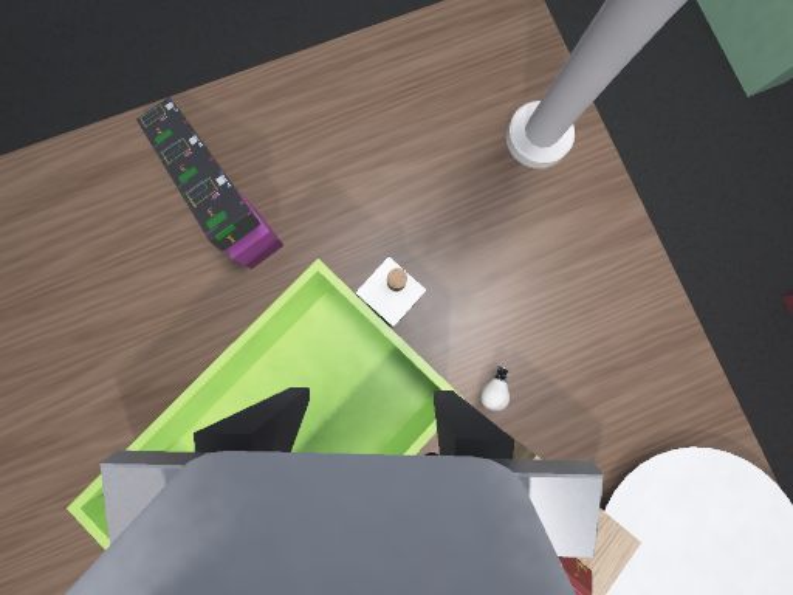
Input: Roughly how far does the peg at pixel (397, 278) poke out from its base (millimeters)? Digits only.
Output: 32
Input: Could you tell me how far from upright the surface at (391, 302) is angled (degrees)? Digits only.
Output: 90
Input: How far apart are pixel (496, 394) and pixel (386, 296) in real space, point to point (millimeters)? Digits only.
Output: 180
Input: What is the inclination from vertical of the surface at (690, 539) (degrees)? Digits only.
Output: 90
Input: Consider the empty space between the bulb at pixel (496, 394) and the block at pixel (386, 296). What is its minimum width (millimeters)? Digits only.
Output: 131
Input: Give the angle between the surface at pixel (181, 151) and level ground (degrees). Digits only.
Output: 21
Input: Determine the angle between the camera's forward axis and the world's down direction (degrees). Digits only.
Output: 7
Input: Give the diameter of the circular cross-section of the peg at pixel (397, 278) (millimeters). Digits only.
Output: 24
